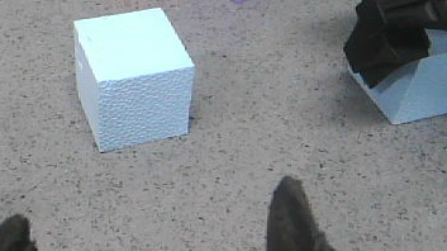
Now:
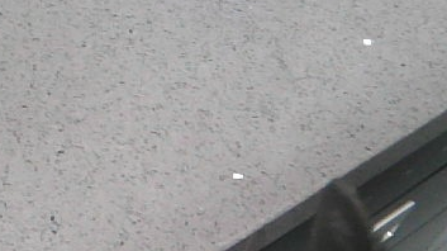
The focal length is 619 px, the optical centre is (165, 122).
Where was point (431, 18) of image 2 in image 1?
out of view
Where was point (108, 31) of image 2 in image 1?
[297, 160]
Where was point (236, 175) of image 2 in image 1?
out of view
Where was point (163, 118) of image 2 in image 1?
out of view
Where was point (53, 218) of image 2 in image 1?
out of view
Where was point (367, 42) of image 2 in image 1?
out of view
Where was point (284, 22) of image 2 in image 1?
out of view
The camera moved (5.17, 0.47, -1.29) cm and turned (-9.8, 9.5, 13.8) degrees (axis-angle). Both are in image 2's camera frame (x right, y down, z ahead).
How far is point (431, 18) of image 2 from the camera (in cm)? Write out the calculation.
Match in image 1: out of view, so can't triangulate
Depth by eye ≈ 42.5 cm
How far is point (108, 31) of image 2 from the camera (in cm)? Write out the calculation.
Match in image 1: (297, 160)
Lens distortion: small
Without the rotation = (297, 160) rotated by (9.8, -9.5, -13.8) degrees = (186, 35)
Shift in x = 186 − 108 = 78 px
Pixels from centre = 186 − 165 = 21 px
Depth = (focal length × move right − pixels from centre × move ahead) / shift = (619 × 5.17 − 21 × (-1.29)) / 78 = (3200.23 − (-27.09)) / 78 = 3227.32 / 78 = 41.4 cm
